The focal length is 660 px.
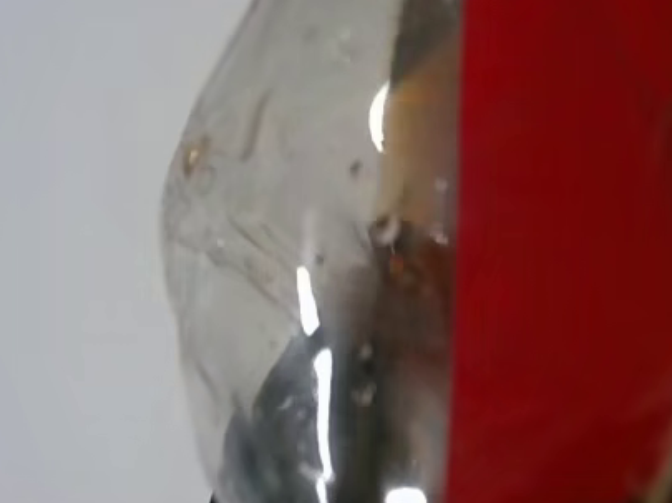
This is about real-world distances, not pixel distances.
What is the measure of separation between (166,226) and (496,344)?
0.12 m

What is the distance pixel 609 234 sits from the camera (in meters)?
0.16

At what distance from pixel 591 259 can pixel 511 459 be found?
7.3 centimetres

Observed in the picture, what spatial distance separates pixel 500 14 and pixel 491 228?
0.06 metres

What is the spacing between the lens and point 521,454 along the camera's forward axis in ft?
0.35

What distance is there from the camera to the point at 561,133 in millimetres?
158

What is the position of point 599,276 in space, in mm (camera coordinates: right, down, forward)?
(65, 6, 157)

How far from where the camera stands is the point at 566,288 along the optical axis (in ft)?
0.51

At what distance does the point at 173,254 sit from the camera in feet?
0.72

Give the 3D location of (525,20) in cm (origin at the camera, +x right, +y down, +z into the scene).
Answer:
(4.8, -5.9, 16.0)

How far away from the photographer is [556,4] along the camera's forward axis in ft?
0.52

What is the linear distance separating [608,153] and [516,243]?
0.04m

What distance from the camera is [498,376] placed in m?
0.15

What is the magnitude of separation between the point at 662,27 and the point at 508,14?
0.04 metres

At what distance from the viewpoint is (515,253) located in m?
0.15

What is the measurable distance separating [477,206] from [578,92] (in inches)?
1.59

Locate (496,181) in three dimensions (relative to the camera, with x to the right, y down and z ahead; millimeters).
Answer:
(40, -17, 158)

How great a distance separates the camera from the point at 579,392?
0.492 ft
